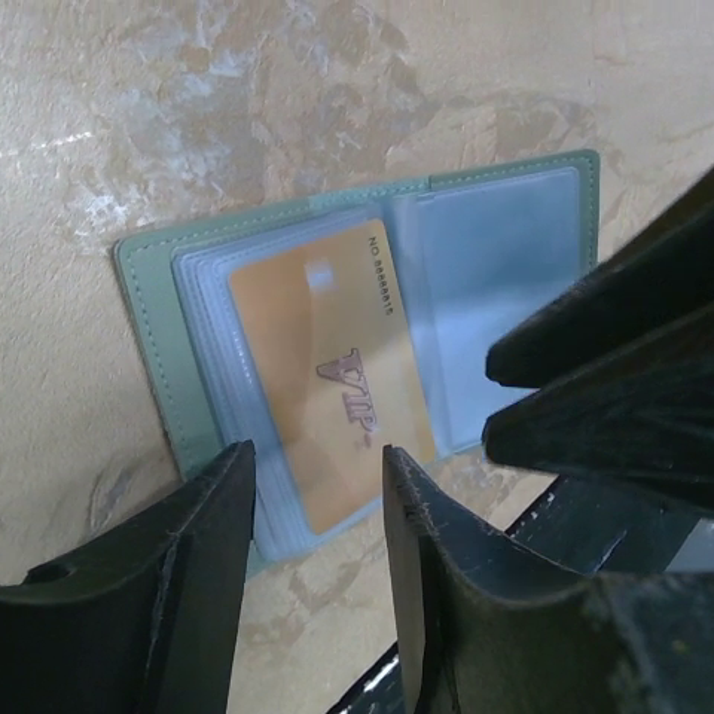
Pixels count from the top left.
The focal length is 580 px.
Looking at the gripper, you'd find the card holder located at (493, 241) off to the right in this shot.
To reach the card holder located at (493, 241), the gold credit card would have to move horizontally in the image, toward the right.
